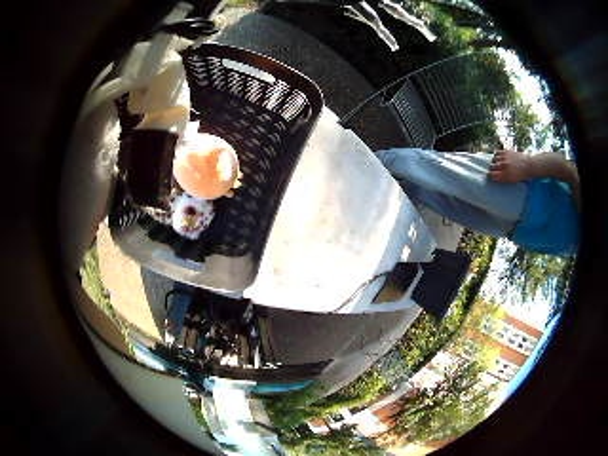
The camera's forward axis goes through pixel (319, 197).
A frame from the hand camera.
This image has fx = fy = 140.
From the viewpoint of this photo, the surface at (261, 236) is 22 centimetres away.
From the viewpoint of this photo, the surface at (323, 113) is 34 centimetres away.
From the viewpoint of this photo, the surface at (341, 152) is 38 centimetres away.
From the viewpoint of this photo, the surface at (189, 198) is 19 centimetres away.
